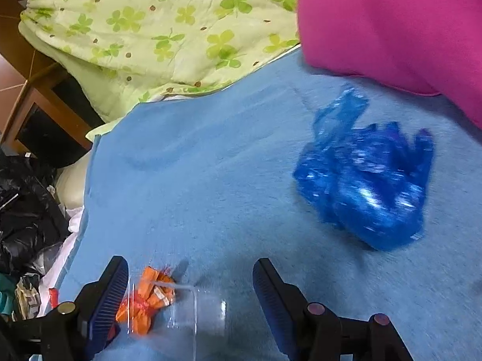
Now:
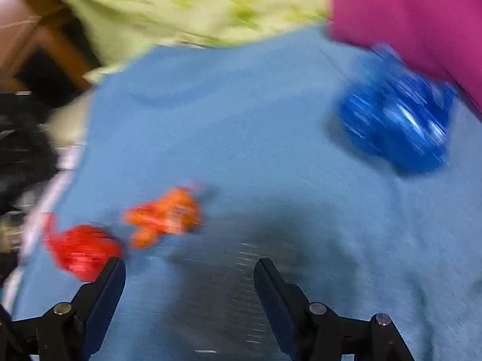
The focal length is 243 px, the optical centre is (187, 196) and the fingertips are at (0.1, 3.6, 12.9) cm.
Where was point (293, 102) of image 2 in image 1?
[265, 161]
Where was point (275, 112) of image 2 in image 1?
[248, 176]
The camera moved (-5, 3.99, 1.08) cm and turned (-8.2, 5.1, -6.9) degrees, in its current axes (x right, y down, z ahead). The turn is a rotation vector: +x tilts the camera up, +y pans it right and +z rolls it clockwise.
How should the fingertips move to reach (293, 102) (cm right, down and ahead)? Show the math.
Same point in image 1: (265, 161)
Lens distortion: too large to triangulate
Estimated depth ≈ 23.6 cm
Right of the camera ≈ 11.8 cm
Down from the camera ≈ -10.5 cm
Offset = (right, down, depth) − fingertips = (11.8, -10.5, 23.6) − (0.1, 3.6, 12.9) = (11.7, -14.1, 10.7) cm
Between the fingers? no
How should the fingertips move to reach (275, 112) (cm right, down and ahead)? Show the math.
Same point in image 1: (248, 176)
Lens distortion: too large to triangulate
Estimated depth ≈ 24.2 cm
Right of the camera ≈ 9.7 cm
Down from the camera ≈ -9.2 cm
Offset = (right, down, depth) − fingertips = (9.7, -9.2, 24.2) − (0.1, 3.6, 12.9) = (9.6, -12.8, 11.3) cm
Between the fingers? no
